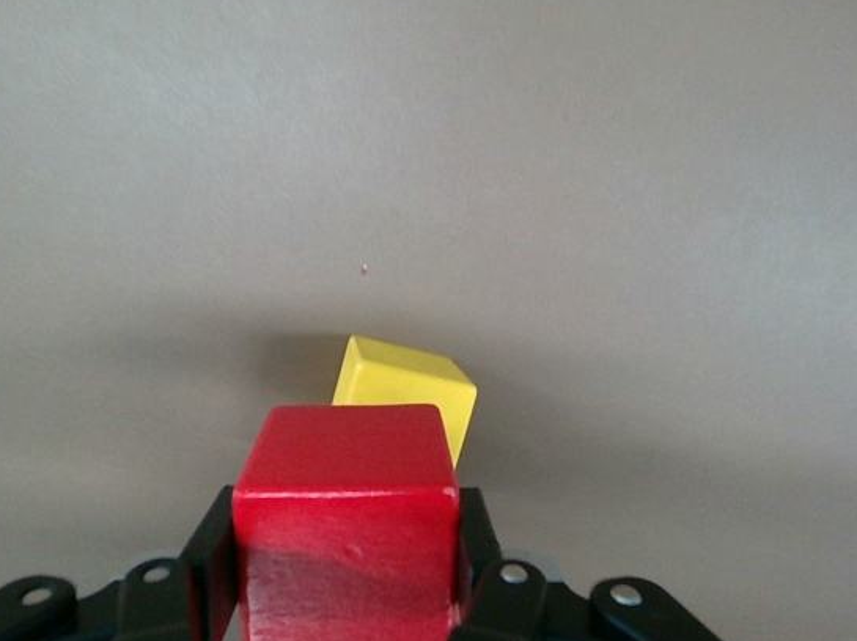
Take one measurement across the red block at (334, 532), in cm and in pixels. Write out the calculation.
Physical size ≈ 4.9 cm
Edges: (235, 532), (458, 532)
Size in the image = 458 − 235 = 223 px
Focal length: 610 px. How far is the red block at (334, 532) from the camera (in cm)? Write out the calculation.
Distance from the camera = focal length × physical size ÷ size in the image = 610 × 4.9 ÷ 223 = 13.4 cm
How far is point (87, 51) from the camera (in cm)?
24.8
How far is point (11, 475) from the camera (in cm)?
26.7
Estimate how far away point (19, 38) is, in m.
0.24
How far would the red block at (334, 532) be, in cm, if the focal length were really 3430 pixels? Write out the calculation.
Distance from the camera = focal length × physical size ÷ size in the image = 3430 × 4.9 ÷ 223 = 75.4 cm
